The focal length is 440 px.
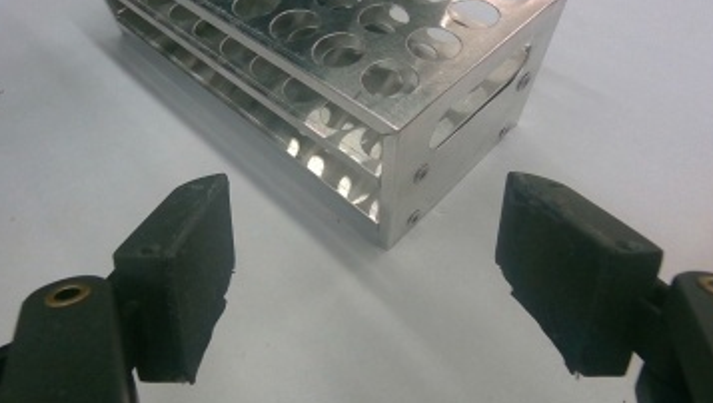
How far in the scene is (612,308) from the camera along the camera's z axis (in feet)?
0.239

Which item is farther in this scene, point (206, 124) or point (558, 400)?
point (206, 124)

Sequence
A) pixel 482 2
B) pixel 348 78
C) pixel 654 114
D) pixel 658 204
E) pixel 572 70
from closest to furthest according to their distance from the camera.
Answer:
pixel 348 78 < pixel 482 2 < pixel 658 204 < pixel 654 114 < pixel 572 70

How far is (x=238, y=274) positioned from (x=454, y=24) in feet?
0.429

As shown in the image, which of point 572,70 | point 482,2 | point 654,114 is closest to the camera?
point 482,2

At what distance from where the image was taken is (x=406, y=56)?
149 millimetres

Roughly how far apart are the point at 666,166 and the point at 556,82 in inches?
2.76

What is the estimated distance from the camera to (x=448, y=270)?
184 mm

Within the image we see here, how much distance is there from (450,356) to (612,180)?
4.59 inches

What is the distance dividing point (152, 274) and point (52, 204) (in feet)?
0.602

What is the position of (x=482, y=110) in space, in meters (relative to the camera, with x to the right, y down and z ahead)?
(0.050, -0.037, 0.178)

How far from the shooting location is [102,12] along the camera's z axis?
0.998 ft

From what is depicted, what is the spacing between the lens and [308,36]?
6.20 inches

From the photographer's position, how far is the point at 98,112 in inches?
9.63

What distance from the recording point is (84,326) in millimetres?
59

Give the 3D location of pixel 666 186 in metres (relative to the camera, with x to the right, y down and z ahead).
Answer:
(0.142, -0.007, 0.205)

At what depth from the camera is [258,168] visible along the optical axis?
218 mm

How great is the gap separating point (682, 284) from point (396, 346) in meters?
0.114

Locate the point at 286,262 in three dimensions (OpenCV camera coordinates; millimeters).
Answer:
(-31, 27, 188)

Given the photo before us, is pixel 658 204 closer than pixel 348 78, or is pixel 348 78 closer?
pixel 348 78

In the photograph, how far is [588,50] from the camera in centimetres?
26.1

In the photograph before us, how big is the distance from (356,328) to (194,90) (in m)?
0.171
